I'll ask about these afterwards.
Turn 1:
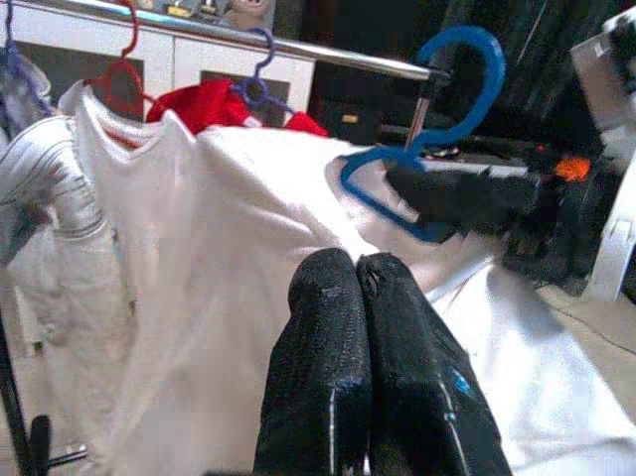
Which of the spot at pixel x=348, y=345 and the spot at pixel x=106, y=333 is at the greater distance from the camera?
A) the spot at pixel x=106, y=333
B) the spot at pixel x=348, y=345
A
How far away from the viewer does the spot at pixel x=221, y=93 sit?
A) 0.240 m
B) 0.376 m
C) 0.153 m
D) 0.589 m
D
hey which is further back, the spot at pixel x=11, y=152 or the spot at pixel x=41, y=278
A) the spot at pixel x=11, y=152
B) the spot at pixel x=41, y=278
B
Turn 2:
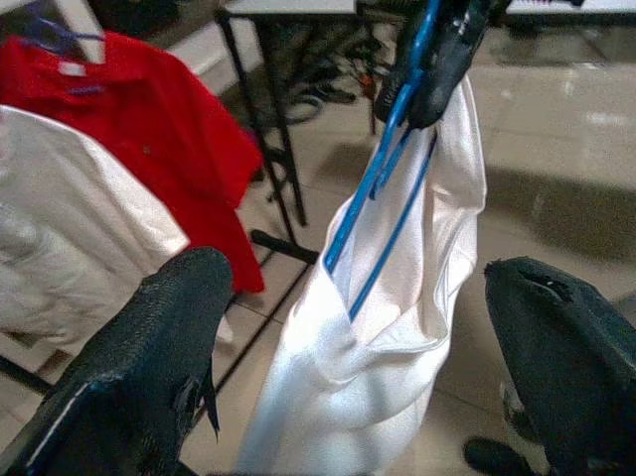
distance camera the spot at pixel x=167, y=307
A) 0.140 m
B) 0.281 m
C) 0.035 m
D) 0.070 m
D
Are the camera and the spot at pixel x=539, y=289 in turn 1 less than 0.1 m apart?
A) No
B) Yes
A
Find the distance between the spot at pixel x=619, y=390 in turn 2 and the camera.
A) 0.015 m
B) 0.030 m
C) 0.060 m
C
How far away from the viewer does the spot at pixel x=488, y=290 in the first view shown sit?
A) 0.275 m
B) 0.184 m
B
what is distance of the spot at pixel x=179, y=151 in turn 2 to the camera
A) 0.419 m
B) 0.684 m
B
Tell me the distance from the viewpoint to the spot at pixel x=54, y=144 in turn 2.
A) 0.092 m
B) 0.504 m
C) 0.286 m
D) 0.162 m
B
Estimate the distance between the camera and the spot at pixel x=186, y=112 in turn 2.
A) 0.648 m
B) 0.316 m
A
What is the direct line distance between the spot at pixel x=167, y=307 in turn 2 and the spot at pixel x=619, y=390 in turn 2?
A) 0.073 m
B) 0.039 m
A
